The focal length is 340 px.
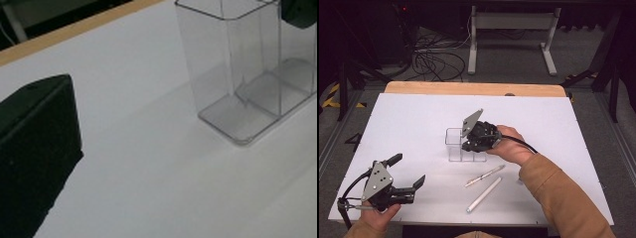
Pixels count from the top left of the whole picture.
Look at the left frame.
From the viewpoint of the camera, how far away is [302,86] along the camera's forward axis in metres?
0.258

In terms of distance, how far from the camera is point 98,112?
323mm

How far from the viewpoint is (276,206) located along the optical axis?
20.6 centimetres

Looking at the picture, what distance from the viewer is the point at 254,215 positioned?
0.204 metres

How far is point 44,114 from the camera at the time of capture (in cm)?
8.1

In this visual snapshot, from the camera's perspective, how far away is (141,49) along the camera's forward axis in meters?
0.407

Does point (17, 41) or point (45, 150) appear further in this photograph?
point (17, 41)

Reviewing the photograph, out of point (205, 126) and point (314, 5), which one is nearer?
point (314, 5)

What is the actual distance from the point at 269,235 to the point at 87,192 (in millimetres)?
129

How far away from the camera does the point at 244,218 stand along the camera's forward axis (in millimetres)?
205

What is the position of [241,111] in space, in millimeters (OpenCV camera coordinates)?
(59, -6, 234)

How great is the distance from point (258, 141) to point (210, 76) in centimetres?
6.3

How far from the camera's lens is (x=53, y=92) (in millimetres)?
85

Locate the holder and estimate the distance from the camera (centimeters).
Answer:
(249, 73), 21.7 centimeters

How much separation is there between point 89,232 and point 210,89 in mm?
126

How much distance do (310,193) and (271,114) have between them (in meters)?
0.070

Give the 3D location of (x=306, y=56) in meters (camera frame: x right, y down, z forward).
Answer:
(0.113, -0.047, 0.242)

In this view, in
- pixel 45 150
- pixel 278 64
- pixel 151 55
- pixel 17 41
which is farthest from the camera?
pixel 17 41
